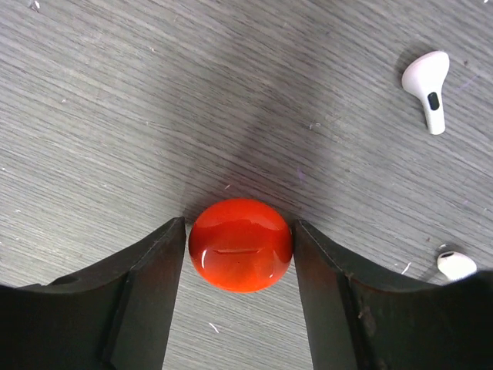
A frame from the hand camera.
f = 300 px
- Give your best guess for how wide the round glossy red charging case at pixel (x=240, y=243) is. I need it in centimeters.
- Maybe 4.7 centimeters.
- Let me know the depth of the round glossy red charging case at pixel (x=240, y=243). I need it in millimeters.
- The round glossy red charging case at pixel (x=240, y=243) sits about 130 millimeters away.
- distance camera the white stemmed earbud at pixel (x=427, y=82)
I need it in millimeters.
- The white stemmed earbud at pixel (x=427, y=82) sits about 109 millimeters away.
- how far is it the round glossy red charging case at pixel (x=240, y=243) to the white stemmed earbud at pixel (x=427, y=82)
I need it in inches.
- approx 3.7 inches
